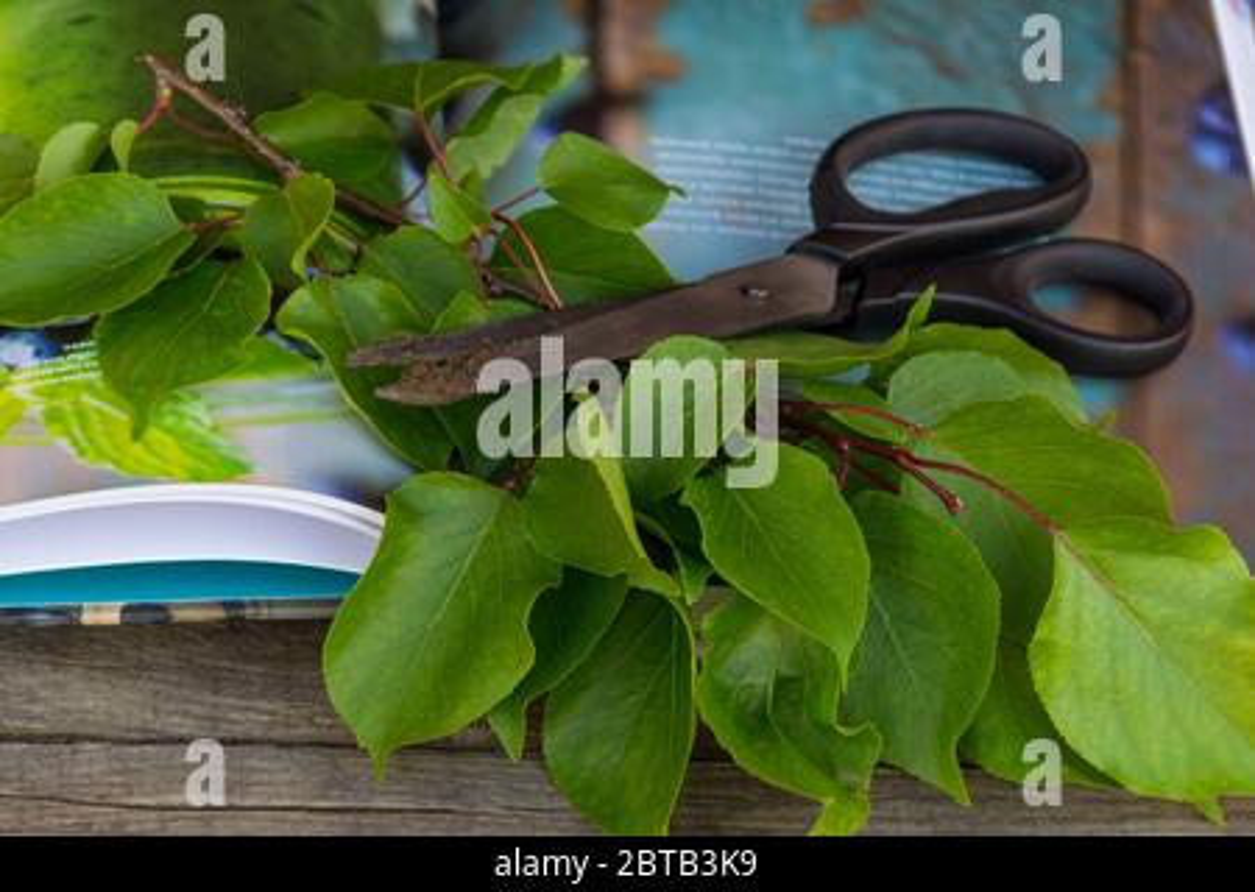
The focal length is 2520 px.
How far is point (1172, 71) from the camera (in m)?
0.732
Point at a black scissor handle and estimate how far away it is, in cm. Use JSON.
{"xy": [1058, 335], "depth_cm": 62.8}
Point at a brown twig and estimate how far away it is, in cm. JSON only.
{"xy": [246, 135], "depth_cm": 59.5}
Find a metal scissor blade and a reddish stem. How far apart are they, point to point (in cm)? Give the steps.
Metal scissor blade: at (609, 327), depth: about 55.1 cm
Reddish stem: at (994, 489), depth: about 52.1 cm
Gap across the image: about 8.7 cm
Depth gap = 55.1 - 52.1 = 3.0 cm
Distance = sqrt(gap across the image^2 + depth gap^2) = sqrt(8.7^2 + 3.0^2) = 9.2 cm
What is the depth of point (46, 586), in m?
0.553
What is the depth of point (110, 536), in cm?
54.5
